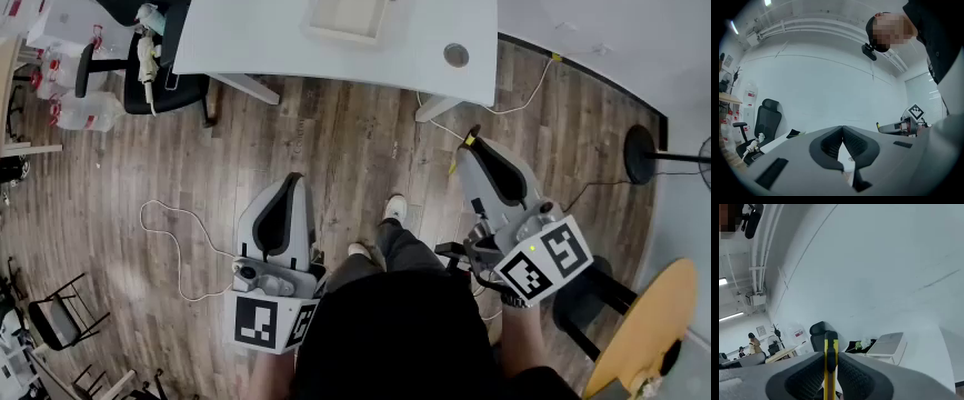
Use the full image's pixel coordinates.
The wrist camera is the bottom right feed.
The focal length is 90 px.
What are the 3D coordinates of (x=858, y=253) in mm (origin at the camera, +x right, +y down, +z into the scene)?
(166, -444, 825)

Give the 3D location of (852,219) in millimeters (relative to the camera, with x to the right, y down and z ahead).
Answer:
(124, -798, 766)

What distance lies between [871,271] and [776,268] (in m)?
2.375

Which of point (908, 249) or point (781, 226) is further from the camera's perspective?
point (781, 226)

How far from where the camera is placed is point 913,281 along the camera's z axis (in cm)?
62.0

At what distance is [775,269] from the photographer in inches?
82.63

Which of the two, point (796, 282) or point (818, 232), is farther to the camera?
point (796, 282)

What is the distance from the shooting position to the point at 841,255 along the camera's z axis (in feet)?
3.080

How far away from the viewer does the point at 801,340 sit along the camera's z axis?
1.701m

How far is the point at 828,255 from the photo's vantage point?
1.038 metres

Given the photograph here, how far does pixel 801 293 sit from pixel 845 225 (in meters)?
1.191

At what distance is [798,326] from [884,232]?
199.5 centimetres

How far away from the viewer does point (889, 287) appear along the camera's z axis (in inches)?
29.03

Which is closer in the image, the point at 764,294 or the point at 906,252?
the point at 906,252

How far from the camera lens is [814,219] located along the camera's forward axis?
1.028m

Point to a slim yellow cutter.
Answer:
(829, 383)

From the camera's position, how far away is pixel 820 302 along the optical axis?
1.279 m

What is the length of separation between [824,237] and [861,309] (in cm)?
94.5
